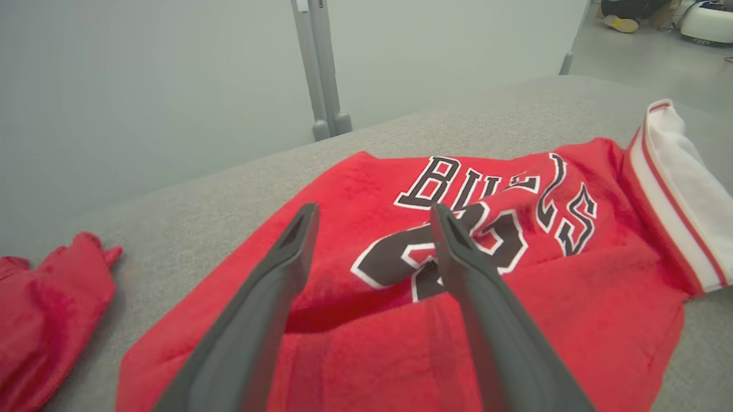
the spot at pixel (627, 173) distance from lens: 8 inches
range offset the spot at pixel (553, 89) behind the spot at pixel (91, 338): 10 inches
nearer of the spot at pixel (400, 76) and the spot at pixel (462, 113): The spot at pixel (462, 113)
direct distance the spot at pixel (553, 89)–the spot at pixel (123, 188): 30 inches
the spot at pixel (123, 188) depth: 20 inches
